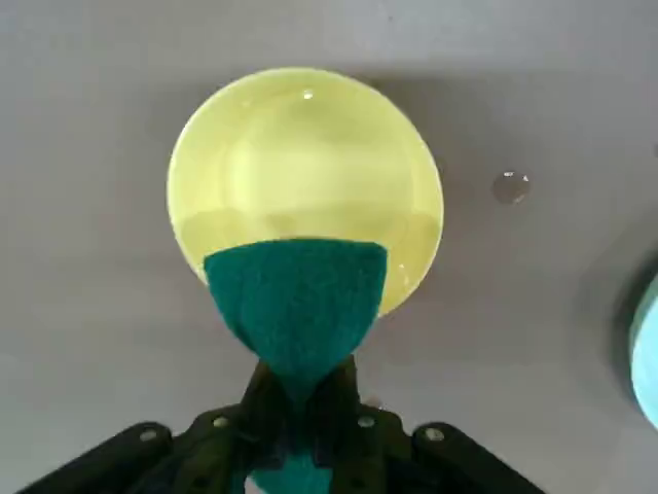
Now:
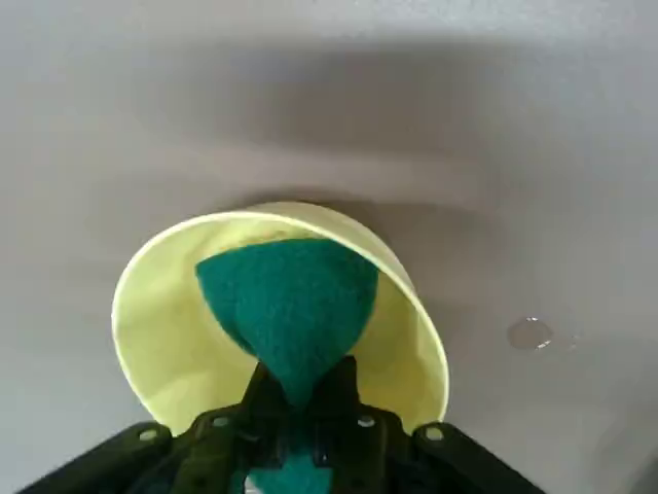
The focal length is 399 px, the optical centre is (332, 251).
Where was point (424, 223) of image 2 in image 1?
[407, 100]
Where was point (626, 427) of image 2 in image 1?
[596, 259]
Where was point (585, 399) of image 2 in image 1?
[560, 239]
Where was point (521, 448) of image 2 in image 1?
[516, 297]
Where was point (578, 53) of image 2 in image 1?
out of view
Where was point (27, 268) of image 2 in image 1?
[78, 202]
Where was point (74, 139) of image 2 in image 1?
[114, 73]
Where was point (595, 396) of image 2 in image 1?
[568, 235]
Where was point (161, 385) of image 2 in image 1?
hidden
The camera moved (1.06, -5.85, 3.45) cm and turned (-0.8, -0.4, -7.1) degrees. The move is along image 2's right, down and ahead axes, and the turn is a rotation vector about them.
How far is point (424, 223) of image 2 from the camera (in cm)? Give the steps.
In image 1: (407, 100)
Lens distortion: small
Without the rotation = (407, 100) rotated by (0.8, 0.4, 7.1) degrees = (429, 104)
Disparity in y = 104 - 223 = -119 px
Pixels from centre = 104 - 251 = -147 px
Depth = (focal length * move down - pixels from centre * move ahead) / disparity = (399 * (-5.85) - (-147) * 3.45) / (-119) = (-2334.15 - (-507.15)) / (-119) = -1827 / (-119) = 15.4 cm
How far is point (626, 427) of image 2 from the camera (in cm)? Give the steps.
In image 1: (596, 259)
Lens distortion: small
Without the rotation = (596, 259) rotated by (0.8, 0.4, 7.1) degrees = (597, 286)
Disparity in y = 286 - 427 = -141 px
Pixels from centre = 286 - 251 = 35 px
Depth = (focal length * move down - pixels from centre * move ahead) / disparity = (399 * (-5.85) - 35 * 3.45) / (-141) = (-2334.15 - 120.75) / (-141) = -2454.9 / (-141) = 17.4 cm
